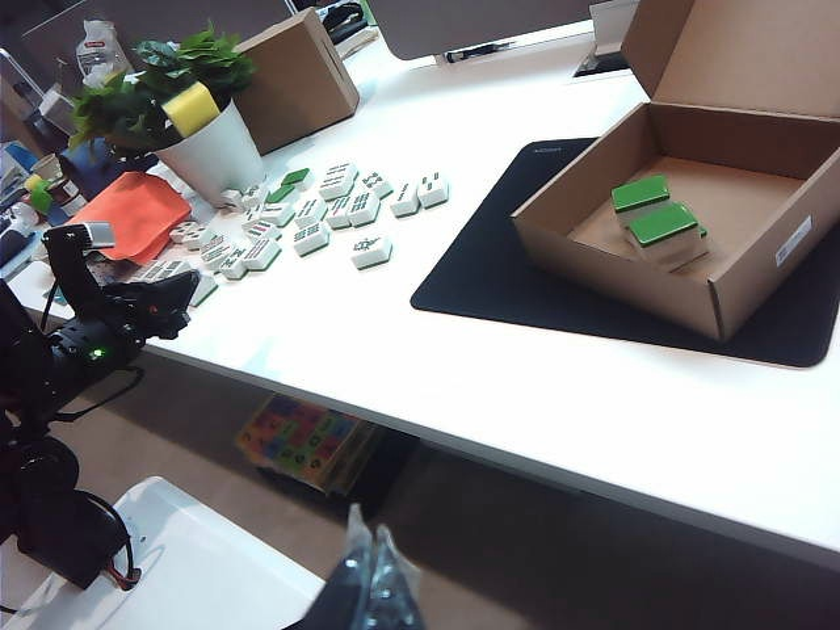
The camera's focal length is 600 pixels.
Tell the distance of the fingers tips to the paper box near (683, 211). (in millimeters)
About 444 millimetres
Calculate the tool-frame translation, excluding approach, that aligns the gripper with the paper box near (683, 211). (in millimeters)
Right 201 millimetres and down 96 millimetres
